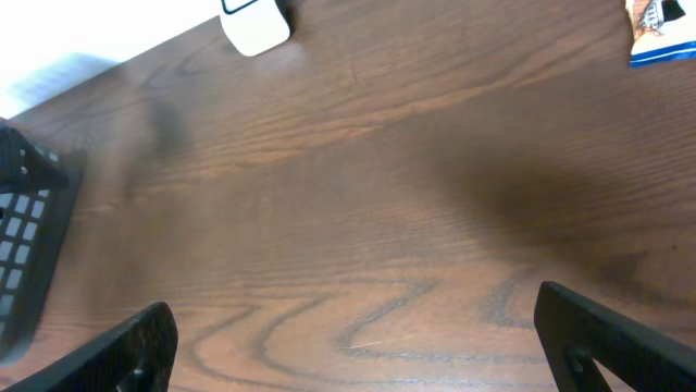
how far forward along the tool axis is the snack packet relative to the finger tips
around 0.257 metres

Which way and how far, horizontally and vertically, to line the fingers up with the snack packet?
right 0.264 metres; up 0.084 metres

